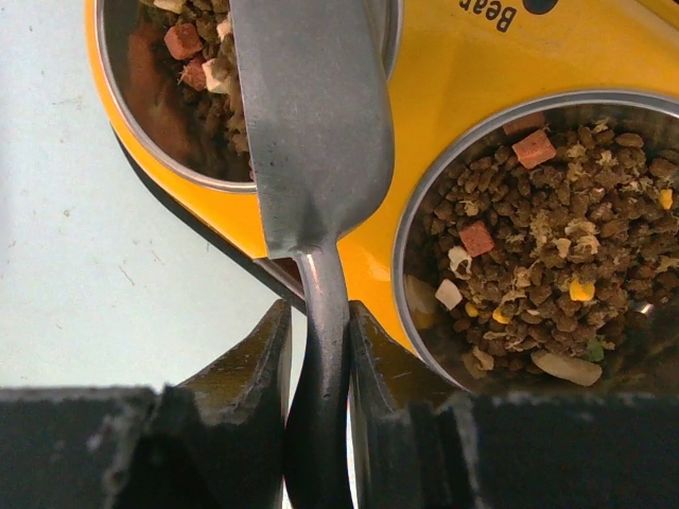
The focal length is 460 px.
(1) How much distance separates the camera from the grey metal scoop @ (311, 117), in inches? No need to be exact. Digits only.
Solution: 4
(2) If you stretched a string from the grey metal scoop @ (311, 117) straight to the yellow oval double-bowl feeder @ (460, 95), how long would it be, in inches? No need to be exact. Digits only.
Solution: 3
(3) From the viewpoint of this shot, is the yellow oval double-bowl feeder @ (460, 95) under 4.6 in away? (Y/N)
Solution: N.
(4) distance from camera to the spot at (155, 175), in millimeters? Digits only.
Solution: 219
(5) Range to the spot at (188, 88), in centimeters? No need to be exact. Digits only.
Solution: 23
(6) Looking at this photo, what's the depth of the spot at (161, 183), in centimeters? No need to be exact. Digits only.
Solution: 22
